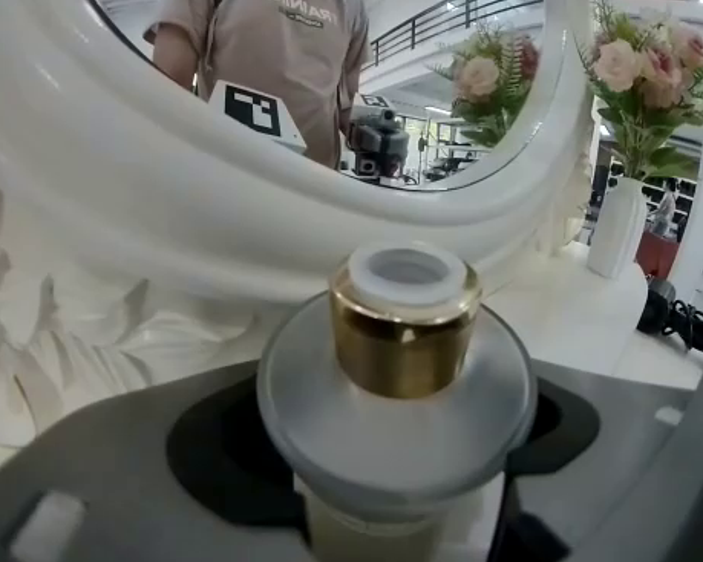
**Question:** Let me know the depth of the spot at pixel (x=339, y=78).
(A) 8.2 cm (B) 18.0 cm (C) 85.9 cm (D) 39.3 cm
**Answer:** (D) 39.3 cm

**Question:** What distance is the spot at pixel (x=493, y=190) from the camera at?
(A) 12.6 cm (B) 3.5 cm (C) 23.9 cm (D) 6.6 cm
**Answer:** (A) 12.6 cm

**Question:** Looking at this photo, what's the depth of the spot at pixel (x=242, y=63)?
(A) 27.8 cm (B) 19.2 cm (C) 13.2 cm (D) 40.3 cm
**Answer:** (A) 27.8 cm

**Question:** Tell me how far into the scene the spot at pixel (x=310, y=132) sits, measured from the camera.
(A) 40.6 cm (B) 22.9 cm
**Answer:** (A) 40.6 cm

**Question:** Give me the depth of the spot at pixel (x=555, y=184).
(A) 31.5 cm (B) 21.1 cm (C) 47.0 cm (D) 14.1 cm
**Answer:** (D) 14.1 cm

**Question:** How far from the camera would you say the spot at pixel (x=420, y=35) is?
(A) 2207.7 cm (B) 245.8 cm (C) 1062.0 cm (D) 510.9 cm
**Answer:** (B) 245.8 cm

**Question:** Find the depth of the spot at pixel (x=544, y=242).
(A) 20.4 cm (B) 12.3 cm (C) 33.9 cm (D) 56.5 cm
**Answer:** (A) 20.4 cm

